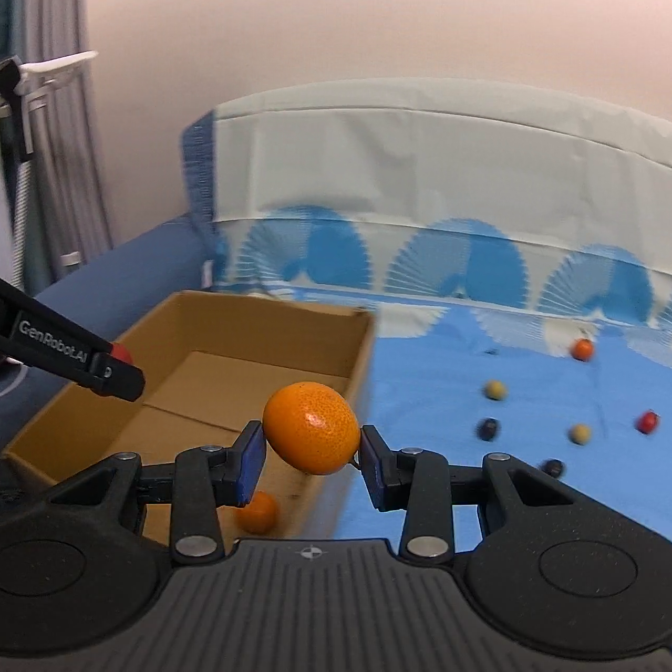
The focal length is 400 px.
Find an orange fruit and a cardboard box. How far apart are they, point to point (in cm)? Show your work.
Orange fruit: at (309, 424), depth ≈ 13.0 cm
Cardboard box: at (213, 355), depth ≈ 56.8 cm
Difference in the image plane ≈ 14.6 cm
Depth difference = 56.8 − 13.0 = 43.8 cm
Distance = √(difference in the image plane² + depth difference²) = √(14.6² + 43.8²) = 46.2 cm
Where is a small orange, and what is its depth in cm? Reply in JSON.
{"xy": [259, 516], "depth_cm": 31.3}
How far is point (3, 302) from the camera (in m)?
0.091
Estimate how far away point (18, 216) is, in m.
0.660
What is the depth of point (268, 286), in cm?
76.8
